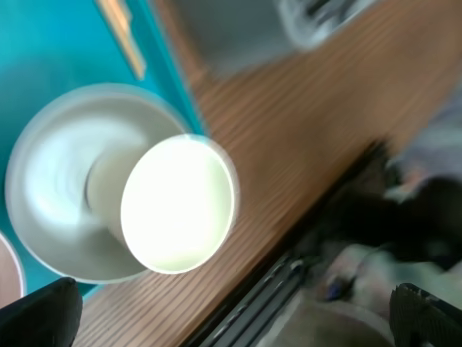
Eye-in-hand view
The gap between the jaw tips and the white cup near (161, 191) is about 9.4 cm.
